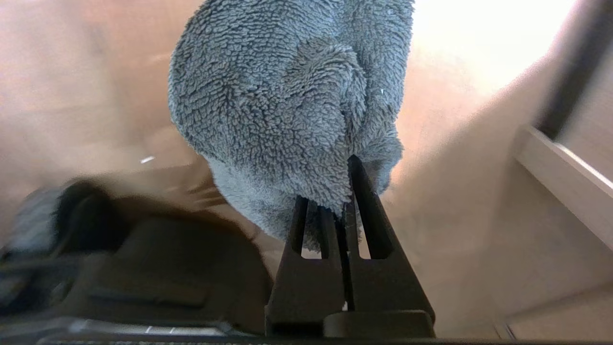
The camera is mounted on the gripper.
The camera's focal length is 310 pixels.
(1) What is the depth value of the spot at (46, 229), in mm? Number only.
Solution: 379
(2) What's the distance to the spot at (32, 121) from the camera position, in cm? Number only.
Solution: 40.6
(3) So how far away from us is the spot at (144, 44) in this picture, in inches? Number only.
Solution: 14.3
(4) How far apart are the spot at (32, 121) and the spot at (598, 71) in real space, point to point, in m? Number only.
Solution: 0.753
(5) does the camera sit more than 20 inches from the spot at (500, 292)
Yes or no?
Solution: Yes.
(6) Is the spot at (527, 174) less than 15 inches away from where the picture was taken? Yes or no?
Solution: No.
